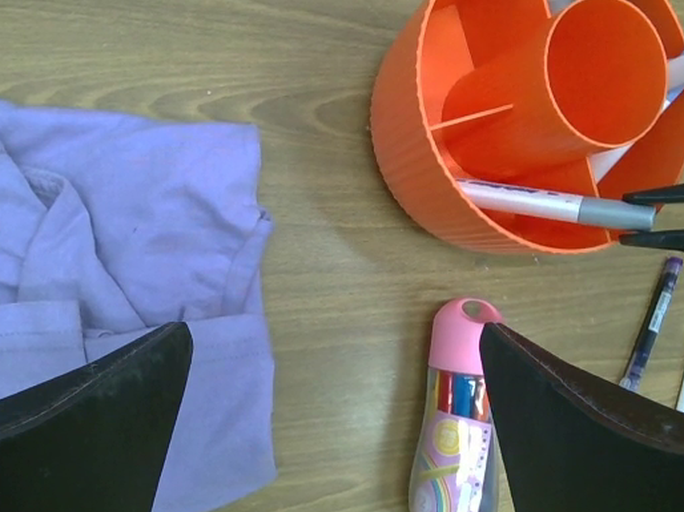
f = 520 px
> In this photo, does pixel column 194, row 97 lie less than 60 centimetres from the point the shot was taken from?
yes
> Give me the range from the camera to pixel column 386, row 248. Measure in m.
0.308 metres
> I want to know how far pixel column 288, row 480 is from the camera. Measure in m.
0.286 metres
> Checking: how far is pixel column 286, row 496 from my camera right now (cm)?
28.5 centimetres
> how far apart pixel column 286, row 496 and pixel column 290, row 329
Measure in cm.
9.3 centimetres
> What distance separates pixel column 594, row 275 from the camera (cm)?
35.4 centimetres
